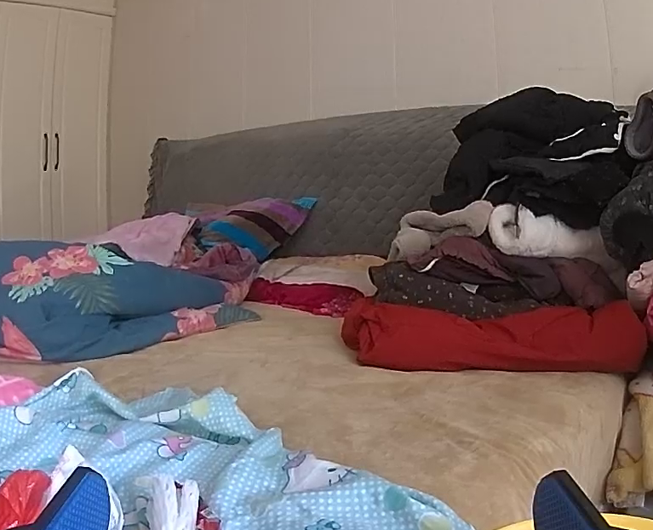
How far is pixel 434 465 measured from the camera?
0.485 metres

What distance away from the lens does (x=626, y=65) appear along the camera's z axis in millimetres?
1388

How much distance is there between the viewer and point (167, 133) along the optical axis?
2680mm

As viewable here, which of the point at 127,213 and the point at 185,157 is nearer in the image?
the point at 185,157

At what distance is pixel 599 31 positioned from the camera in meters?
1.424

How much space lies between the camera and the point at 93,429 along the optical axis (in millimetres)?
527

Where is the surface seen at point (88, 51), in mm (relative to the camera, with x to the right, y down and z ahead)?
(-1478, -1389, 2864)

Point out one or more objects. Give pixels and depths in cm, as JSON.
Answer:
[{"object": "grey headboard", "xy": [327, 164], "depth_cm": 182.3}]

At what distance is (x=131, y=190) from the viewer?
9.591 ft

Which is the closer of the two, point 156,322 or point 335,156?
point 156,322

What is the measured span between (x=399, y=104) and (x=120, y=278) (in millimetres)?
1270

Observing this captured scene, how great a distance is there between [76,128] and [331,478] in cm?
306.4

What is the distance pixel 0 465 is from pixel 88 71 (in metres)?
3.095

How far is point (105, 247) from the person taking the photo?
109.7 cm

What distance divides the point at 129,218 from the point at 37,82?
3.390 ft

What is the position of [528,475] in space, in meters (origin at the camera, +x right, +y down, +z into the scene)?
(0.211, 0.213, 0.480)

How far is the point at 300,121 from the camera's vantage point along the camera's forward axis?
2.140 metres

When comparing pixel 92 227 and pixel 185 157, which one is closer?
pixel 185 157
